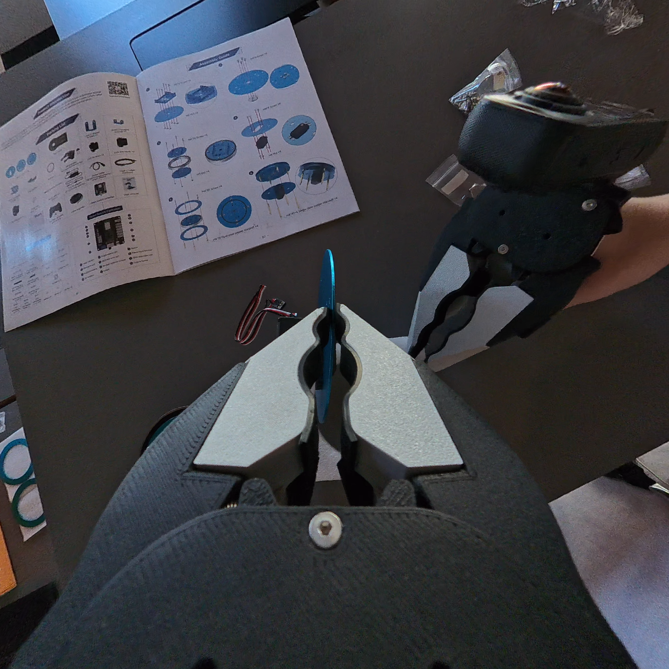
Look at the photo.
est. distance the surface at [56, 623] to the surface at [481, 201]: 0.236 m
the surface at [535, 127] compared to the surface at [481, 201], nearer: the surface at [535, 127]
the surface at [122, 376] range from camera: 0.288 m
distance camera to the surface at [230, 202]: 0.312 m
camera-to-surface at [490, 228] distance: 0.180 m
